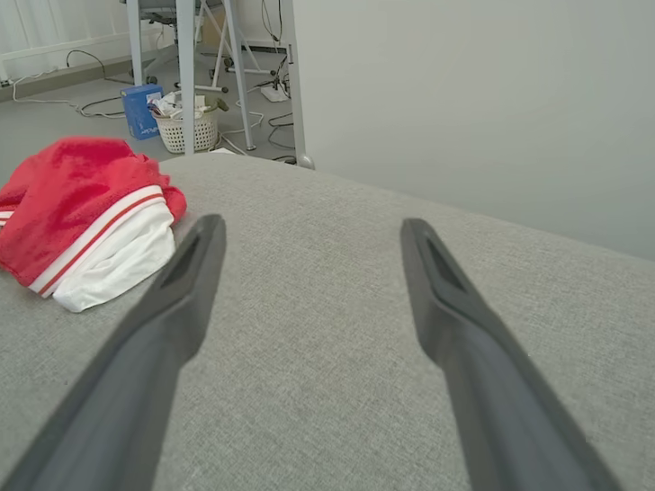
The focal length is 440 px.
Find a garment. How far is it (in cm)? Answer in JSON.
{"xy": [71, 229], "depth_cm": 35.3}
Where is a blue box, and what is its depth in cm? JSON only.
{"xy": [139, 94], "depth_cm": 177.2}
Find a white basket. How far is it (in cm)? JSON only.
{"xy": [167, 124], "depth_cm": 163.5}
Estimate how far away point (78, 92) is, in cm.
278.3
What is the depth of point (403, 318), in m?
0.286
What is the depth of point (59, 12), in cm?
276.0
